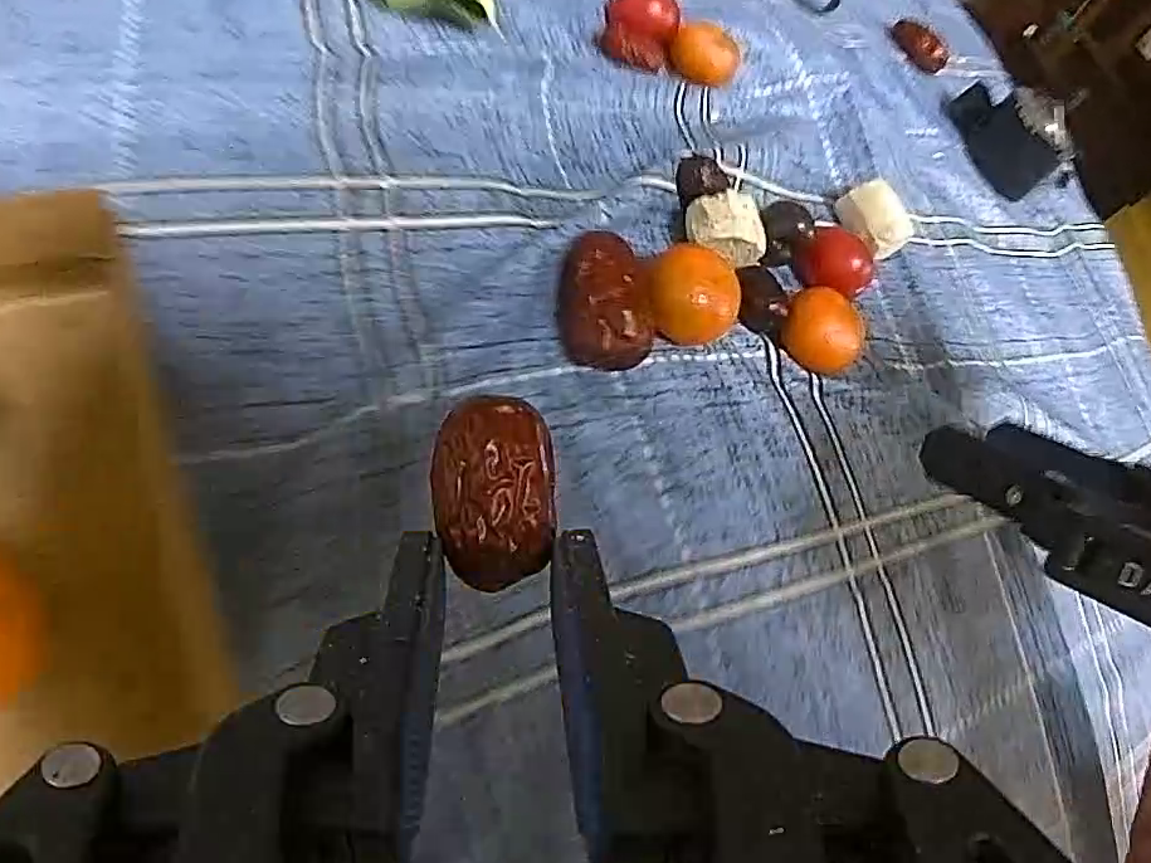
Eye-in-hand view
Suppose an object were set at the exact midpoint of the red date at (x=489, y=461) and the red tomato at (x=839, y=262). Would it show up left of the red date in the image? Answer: No
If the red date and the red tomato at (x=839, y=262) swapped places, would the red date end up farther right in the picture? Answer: Yes
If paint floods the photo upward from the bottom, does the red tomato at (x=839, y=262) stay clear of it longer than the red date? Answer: Yes
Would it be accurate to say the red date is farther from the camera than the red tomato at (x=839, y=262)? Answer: No
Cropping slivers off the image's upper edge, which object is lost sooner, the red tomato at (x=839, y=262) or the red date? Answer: The red tomato
